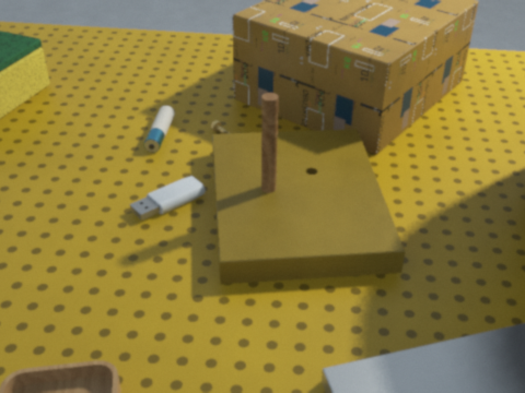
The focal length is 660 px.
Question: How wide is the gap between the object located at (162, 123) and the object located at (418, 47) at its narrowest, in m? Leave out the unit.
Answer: 0.049

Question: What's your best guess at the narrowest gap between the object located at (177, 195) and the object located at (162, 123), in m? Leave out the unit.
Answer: 0.040

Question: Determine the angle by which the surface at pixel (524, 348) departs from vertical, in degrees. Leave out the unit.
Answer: 90

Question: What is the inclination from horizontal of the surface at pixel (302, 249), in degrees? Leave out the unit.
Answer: 0

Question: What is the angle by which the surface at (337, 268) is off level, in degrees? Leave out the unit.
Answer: 90

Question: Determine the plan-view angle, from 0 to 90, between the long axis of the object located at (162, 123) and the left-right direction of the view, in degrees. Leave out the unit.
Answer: 84

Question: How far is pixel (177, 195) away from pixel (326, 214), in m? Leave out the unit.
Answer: 0.087

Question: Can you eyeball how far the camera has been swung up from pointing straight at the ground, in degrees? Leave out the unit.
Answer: 53

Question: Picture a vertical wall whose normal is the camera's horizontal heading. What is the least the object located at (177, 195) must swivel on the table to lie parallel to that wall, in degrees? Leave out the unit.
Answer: 40

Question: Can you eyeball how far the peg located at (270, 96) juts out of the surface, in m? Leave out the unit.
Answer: 0.058

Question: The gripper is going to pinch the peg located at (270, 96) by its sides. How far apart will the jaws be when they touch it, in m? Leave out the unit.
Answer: 0.008

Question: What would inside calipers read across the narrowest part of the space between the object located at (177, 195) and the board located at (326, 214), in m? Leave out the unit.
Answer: 0.006

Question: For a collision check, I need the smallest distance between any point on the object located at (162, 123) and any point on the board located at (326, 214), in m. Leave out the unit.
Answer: 0.033

